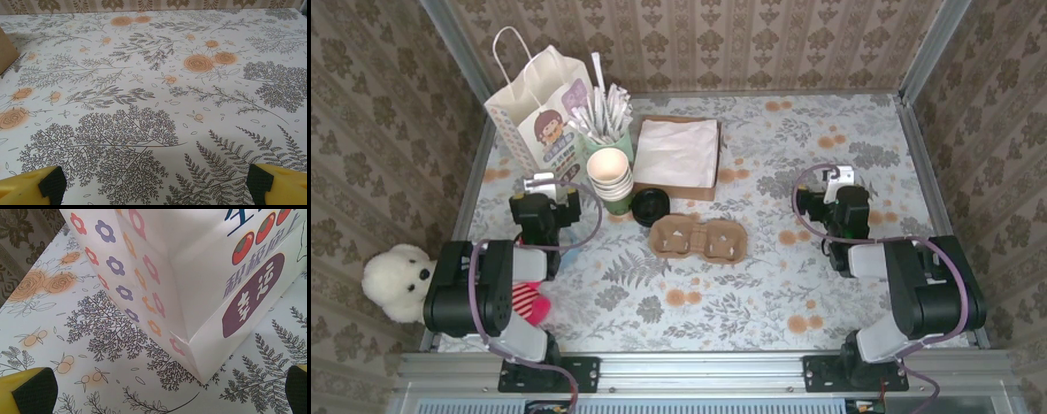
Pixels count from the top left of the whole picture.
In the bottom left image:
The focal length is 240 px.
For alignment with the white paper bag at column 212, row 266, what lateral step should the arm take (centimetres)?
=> Right: 1.6 cm.
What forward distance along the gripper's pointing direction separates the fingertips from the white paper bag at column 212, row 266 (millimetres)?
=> Approximately 19 mm.
